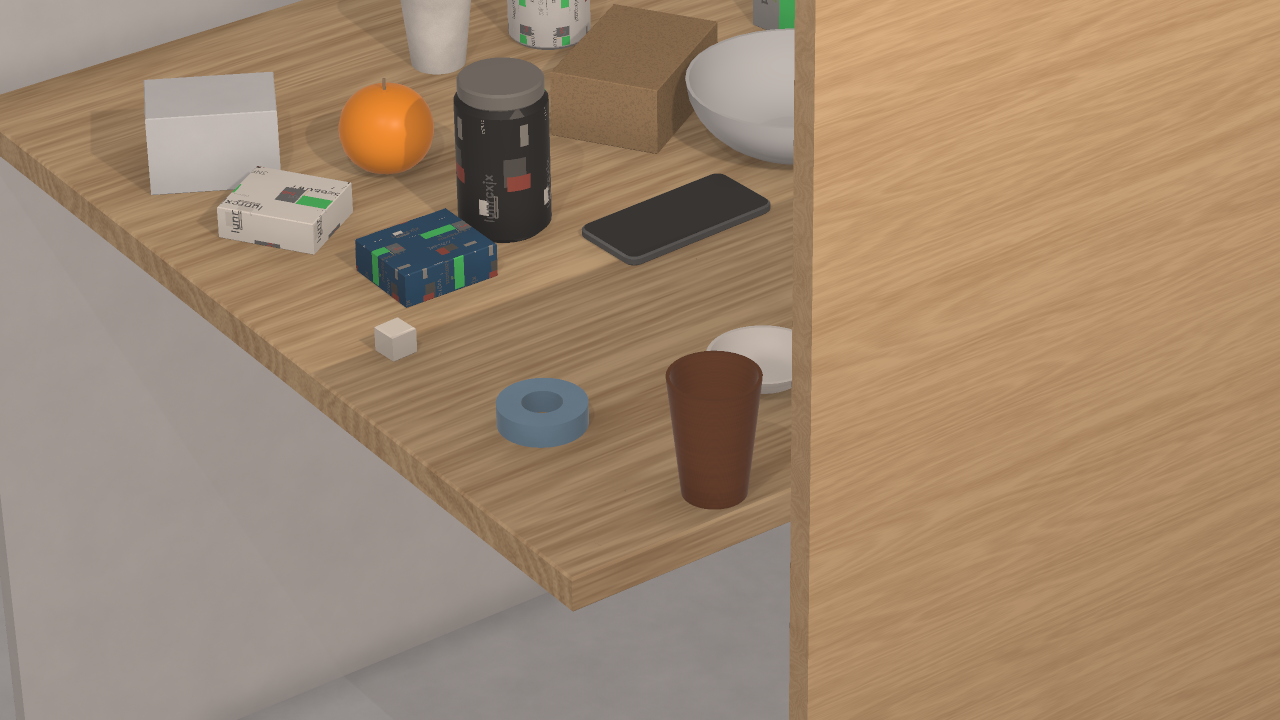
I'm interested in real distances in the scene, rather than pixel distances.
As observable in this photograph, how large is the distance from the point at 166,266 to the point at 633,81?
43.1 cm

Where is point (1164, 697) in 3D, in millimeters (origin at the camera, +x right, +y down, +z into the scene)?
(374, 241, 2913)

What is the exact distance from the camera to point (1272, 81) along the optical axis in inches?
106.27

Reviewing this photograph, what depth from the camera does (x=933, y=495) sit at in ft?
8.763

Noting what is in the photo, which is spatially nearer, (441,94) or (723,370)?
(723,370)

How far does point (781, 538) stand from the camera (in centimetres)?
433.1

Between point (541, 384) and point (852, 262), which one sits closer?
point (852, 262)

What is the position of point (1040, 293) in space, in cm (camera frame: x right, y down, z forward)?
(26.0, -4.3, 265.0)

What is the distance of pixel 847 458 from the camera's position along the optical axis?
8.550 feet

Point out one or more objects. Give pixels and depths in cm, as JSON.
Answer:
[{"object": "box", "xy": [628, 78], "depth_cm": 345.9}, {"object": "phone", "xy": [675, 219], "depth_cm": 335.6}]

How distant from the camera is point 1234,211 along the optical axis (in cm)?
273.2

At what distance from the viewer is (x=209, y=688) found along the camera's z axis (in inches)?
158.42

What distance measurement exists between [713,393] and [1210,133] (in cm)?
48.8

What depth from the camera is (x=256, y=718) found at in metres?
4.065

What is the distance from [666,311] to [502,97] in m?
0.218

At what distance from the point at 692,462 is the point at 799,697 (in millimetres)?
329

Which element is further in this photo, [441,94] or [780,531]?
[780,531]

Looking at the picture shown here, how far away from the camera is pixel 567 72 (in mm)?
3470
